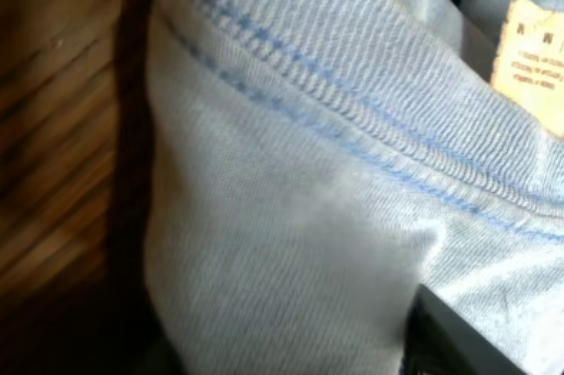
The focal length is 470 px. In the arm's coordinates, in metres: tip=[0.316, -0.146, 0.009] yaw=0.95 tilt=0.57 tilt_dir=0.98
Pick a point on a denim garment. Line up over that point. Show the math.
Denim garment: at (362, 179)
Where the gripper would land: (300, 300)
Error right in the picture ≈ 0.005 m
Error up in the picture ≈ 0.033 m
Picture right, in the arm's axes = (cos(yaw), sin(yaw)) = (cos(0.95), sin(0.95)) = (0.582, 0.813)
Picture up, in the arm's axes = (-sin(yaw), cos(yaw)) = (-0.813, 0.582)
Move = error right × picture right + error up × picture up = 0.005 × (0.582, 0.813) + 0.033 × (-0.813, 0.582) = (-0.024, 0.023) m
New position = tip + move = (0.316, -0.146) + (-0.024, 0.023) = (0.292, -0.123) m
Length of the move = √((-0.024)² + 0.023²) = 0.033 m
Lined up already (within 0.02 m)? 0.033 ≥ 0.02, so no
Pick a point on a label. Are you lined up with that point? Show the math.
Label: at (547, 36)
Where the gripper would land: (300, 300)
Error right in the picture ≈ 0.052 m
Error up in the picture ≈ 0.051 m
Picture right, in the arm's axes = (cos(yaw), sin(yaw)) = (cos(0.95), sin(0.95)) = (0.582, 0.813)
Picture up, in the arm's axes = (-sin(yaw), cos(yaw)) = (-0.813, 0.582)
Move = error right × picture right + error up × picture up = 0.052 × (0.582, 0.813) + 0.051 × (-0.813, 0.582) = (-0.011, 0.072) m
New position = tip + move = (0.316, -0.146) + (-0.011, 0.072) = (0.305, -0.074) m
Length of the move = √((-0.011)² + 0.072²) = 0.073 m
Lined up (within 0.02 m)? 0.073 ≥ 0.02, so no
